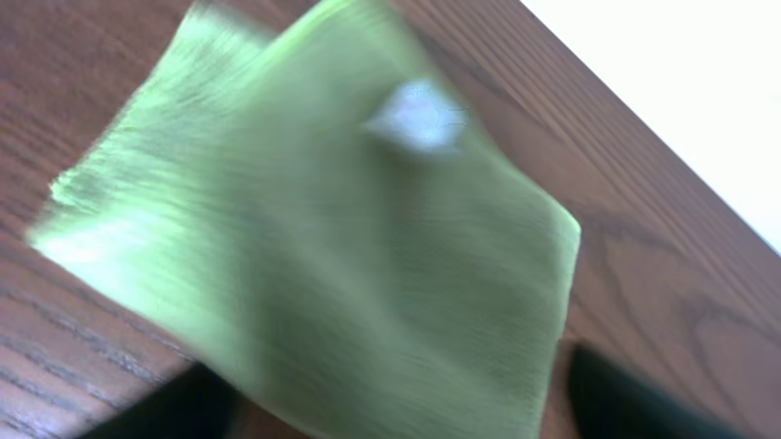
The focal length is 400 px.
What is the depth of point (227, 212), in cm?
14.9
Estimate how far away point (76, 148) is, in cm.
13.6
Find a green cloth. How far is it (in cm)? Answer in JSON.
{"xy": [354, 268], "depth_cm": 16.4}
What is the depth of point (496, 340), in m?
0.18
